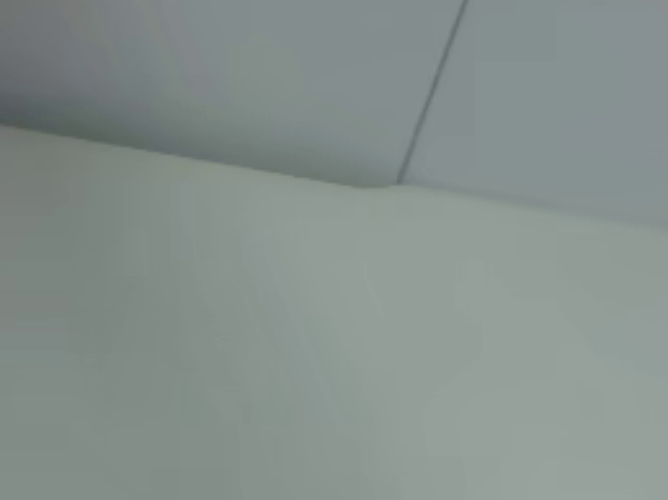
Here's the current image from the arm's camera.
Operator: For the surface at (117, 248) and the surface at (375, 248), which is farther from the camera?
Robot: surface at (375, 248)
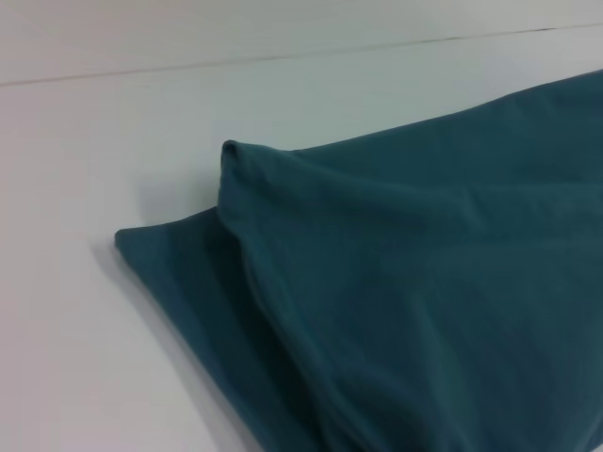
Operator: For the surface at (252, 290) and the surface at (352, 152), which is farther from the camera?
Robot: surface at (352, 152)
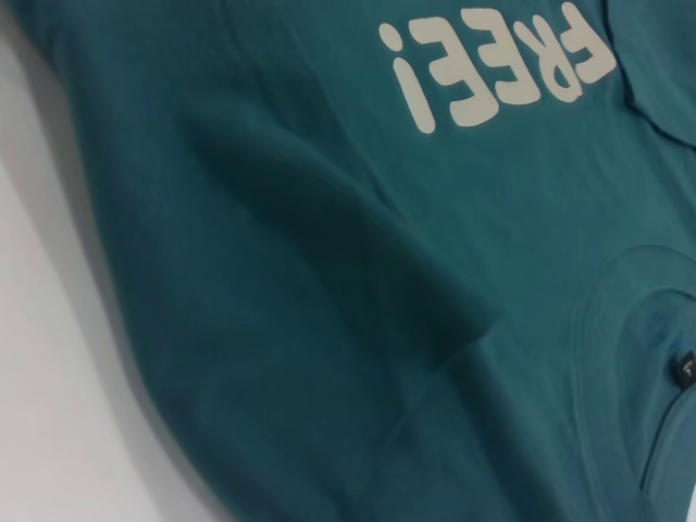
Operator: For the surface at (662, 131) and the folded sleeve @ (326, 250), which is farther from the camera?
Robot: surface at (662, 131)
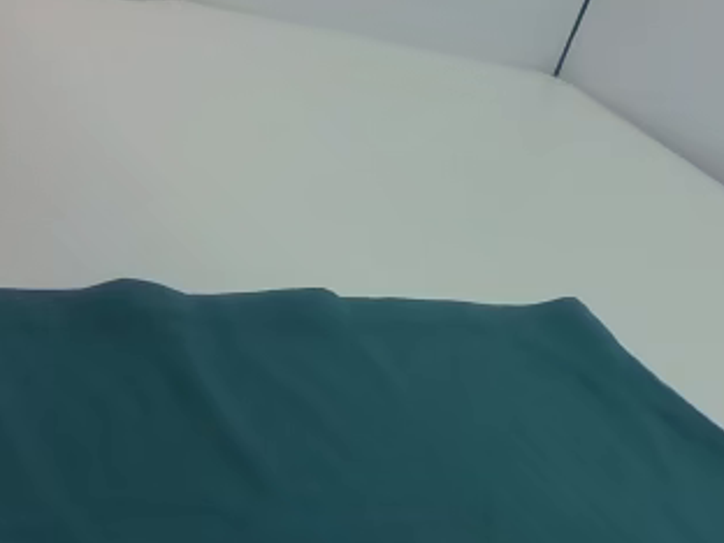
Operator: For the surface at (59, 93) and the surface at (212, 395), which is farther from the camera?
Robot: surface at (59, 93)
